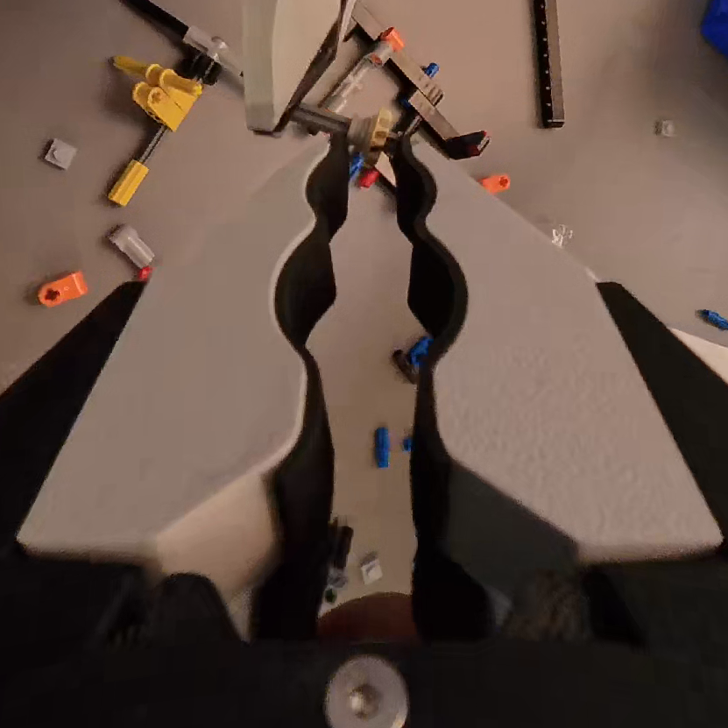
Q: How much distance separates the camera from the spot at (694, 662) in centimeters? Answer in JSON.
A: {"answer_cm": 6.1}
Q: Please verify whether the lens is less than 70 cm from the spot at (330, 613). Answer in JSON.
A: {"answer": true}
Q: Who's farther from the camera here, the spot at (196, 321) or the spot at (406, 0)? Answer in JSON.
A: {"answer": "spot at (406, 0)"}
Q: Please tell me the depth of the spot at (293, 165) as seen from the camera. (Unit: centimeters) Answer in JSON.
A: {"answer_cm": 11.5}
Q: Quick one: depth of the spot at (5, 28) in centimeters? Answer in JSON.
A: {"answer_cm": 22.3}
Q: Roughly how far is the spot at (406, 0) from the spot at (293, 165) in the actual scene in centimeters? Answer in JSON.
A: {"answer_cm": 21.6}
